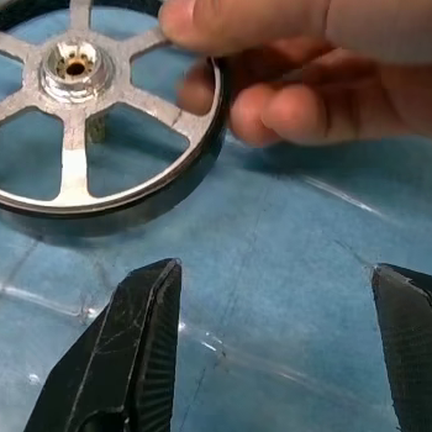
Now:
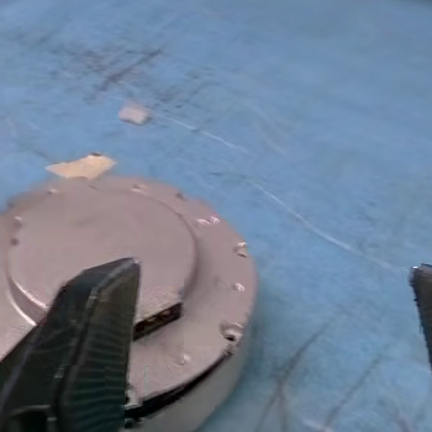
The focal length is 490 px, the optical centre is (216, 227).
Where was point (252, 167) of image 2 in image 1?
out of view
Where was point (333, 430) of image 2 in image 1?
[16, 287]
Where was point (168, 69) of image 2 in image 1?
out of view
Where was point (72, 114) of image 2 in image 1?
out of view
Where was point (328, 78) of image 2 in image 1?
out of view
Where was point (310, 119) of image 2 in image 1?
out of view
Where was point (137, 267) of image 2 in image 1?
on the gripper
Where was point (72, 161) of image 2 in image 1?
out of view
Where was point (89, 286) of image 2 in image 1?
on the gripper
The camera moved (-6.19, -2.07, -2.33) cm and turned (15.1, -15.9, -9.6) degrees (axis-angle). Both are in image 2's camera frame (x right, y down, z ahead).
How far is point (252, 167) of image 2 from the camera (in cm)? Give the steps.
Same point in image 1: out of view, so can't triangulate
Estimated depth: about 25.1 cm
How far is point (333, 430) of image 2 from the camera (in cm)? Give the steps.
Same point in image 1: (16, 287)
Lens distortion: small
Corrected for the turn = (16, 287) rotated by (-15.1, 15.9, 9.6) degrees = (137, 392)
Disparity in x = 137 - 333 = -196 px
Pixels from centre = 137 - 216 = -79 px
Depth = (focal length * move right - pixels from centre * move ahead) / disparity = (490 * (-6.19) - (-79) * (-2.33)) / (-196) = (-3033.1 - 184.07) / (-196) = -3217.17 / (-196) = 16.4 cm
